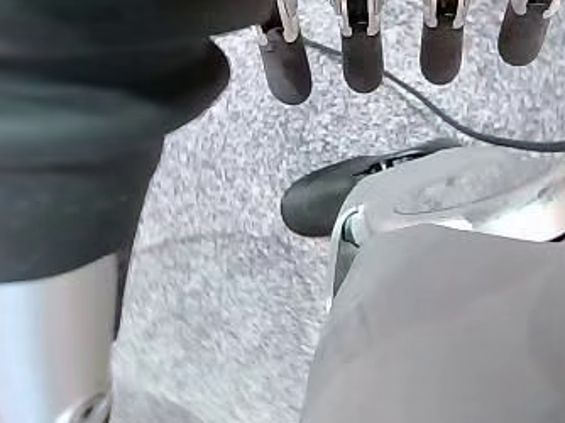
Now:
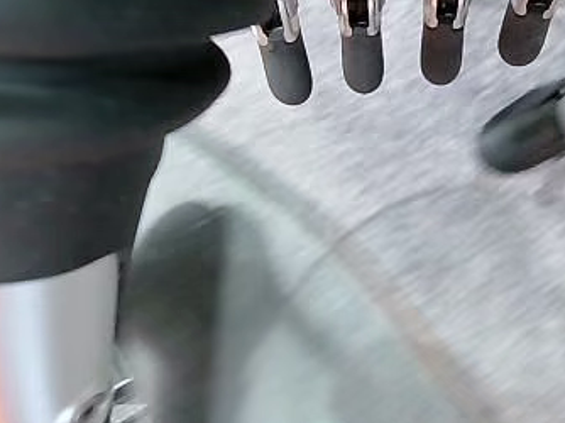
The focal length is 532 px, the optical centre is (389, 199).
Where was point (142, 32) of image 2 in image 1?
on the gripper
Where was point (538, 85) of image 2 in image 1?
[363, 154]
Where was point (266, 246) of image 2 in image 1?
hidden
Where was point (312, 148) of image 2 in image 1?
hidden
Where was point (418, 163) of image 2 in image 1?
[219, 201]
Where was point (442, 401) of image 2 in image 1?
out of view
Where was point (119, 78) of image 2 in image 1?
on the gripper
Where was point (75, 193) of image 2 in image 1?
on the gripper
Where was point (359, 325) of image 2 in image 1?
hidden
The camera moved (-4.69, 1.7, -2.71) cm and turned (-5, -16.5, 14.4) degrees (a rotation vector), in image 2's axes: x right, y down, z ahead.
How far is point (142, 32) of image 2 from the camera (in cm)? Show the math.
Same point in image 1: it moves with the camera, so can't triangulate
Estimated depth ≈ 4.5 cm
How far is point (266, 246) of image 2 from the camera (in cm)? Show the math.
Same point in image 1: hidden, so can't triangulate
Estimated depth ≈ 65.3 cm
